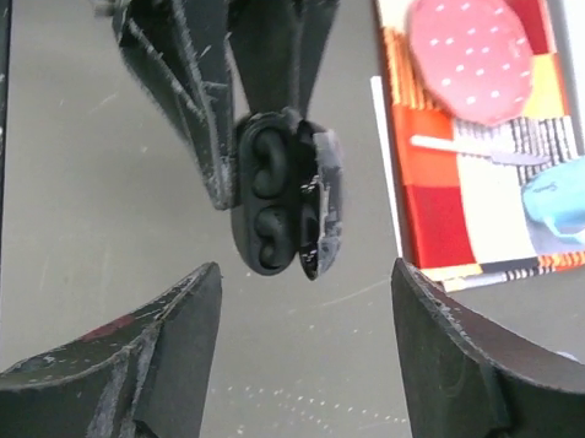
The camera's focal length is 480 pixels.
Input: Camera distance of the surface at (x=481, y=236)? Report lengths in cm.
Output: 54.7 centimeters
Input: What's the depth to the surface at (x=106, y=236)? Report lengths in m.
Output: 0.397 meters
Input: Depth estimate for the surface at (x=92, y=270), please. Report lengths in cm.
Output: 38.9 centimeters
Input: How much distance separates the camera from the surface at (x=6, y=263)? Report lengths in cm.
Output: 36.7 centimeters
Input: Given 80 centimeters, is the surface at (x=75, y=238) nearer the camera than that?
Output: Yes
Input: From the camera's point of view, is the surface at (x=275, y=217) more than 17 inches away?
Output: No
